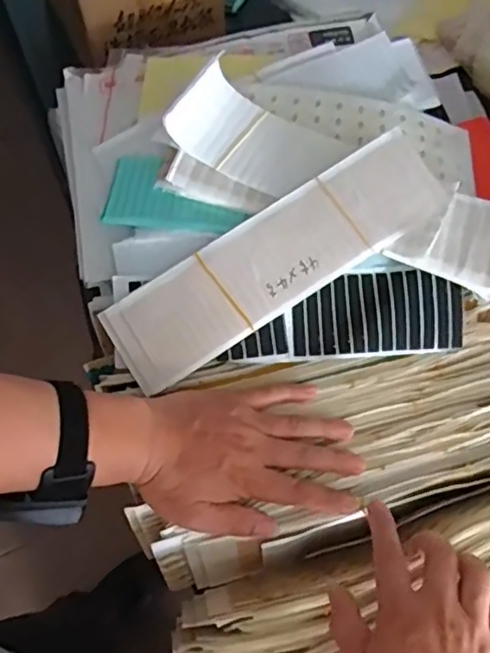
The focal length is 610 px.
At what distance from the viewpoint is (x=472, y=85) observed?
2.382 feet

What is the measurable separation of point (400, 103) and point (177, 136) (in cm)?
22.0

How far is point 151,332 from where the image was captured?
19.50 inches

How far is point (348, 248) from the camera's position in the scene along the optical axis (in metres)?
0.49

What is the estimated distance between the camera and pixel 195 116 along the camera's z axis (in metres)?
0.50

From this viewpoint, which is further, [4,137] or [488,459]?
[4,137]

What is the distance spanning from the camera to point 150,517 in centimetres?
47.4

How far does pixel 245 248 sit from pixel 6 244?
1.48 meters

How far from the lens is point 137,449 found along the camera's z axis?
0.42 m

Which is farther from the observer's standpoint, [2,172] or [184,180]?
[2,172]

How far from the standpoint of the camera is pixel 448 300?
20.27 inches

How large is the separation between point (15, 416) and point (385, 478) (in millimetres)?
277

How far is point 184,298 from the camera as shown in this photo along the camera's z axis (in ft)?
1.61

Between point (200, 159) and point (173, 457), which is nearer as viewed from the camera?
point (173, 457)

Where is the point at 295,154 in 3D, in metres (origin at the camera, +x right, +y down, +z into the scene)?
(0.044, -0.151, 0.526)

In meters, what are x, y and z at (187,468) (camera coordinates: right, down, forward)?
(-0.041, 0.101, 0.439)

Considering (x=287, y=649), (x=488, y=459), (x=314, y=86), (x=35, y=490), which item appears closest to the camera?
(x=35, y=490)

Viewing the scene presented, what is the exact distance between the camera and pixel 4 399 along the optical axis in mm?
351

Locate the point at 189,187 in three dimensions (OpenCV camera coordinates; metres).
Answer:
(-0.046, -0.117, 0.506)

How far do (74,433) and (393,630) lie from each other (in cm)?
23.4

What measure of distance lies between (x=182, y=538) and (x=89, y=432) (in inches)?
4.82

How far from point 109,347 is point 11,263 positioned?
144.9cm

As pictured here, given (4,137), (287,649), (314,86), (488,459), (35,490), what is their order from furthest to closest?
(4,137), (314,86), (488,459), (287,649), (35,490)
